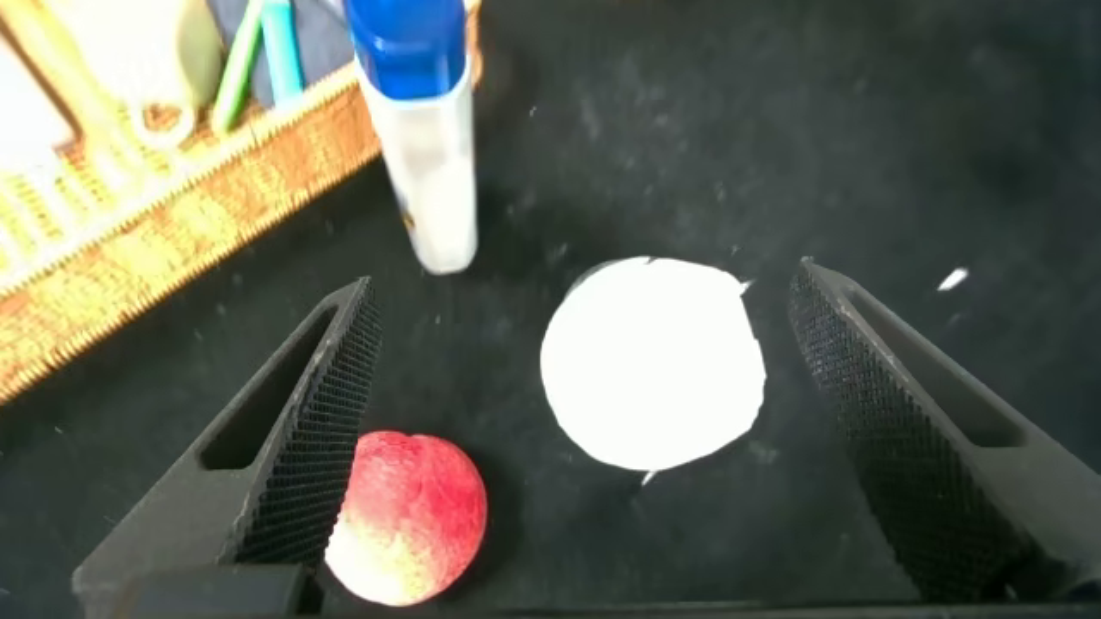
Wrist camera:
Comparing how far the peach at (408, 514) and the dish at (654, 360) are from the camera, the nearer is the peach.
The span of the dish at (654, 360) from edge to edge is 10.5cm.
